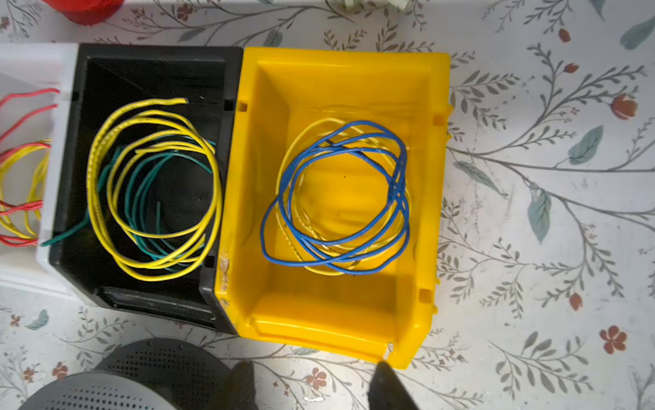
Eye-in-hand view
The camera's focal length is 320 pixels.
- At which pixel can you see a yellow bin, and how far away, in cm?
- <318, 320>, 21.5 centimetres
